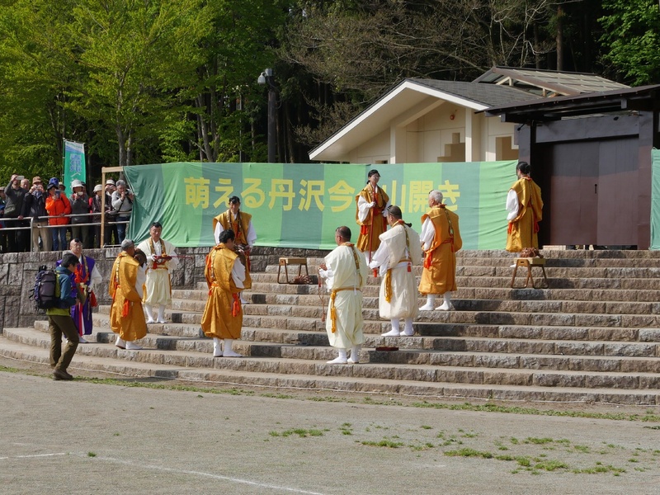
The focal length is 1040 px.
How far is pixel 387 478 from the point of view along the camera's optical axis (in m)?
7.67

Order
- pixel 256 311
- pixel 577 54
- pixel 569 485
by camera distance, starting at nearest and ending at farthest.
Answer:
pixel 569 485 → pixel 256 311 → pixel 577 54

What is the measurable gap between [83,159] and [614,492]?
67.9 feet

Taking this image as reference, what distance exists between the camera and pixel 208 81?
117ft

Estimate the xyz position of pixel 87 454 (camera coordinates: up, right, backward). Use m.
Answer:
(-1.66, -1.94, -8.30)

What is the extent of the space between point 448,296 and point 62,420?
23.7 ft

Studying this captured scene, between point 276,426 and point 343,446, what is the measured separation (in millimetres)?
1258

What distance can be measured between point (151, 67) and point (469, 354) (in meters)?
20.2

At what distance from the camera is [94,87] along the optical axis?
31281mm

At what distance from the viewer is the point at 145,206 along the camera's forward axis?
21.8m

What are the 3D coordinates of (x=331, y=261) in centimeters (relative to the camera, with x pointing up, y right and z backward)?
(-19, 2, -1416)

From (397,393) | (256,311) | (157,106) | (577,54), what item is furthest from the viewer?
(577,54)

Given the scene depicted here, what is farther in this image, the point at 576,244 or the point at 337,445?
the point at 576,244

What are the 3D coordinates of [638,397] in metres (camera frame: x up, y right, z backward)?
(-1.70, 3.50, -11.74)

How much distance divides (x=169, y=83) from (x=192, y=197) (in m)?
12.2

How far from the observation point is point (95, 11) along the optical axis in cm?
3125

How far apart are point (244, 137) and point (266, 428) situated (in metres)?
33.3

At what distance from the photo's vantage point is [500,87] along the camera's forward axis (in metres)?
25.6

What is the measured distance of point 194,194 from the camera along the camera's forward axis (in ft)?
69.8

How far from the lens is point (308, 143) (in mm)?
41844

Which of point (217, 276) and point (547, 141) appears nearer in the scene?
point (217, 276)

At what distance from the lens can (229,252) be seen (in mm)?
15156

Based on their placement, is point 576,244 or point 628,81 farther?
point 628,81
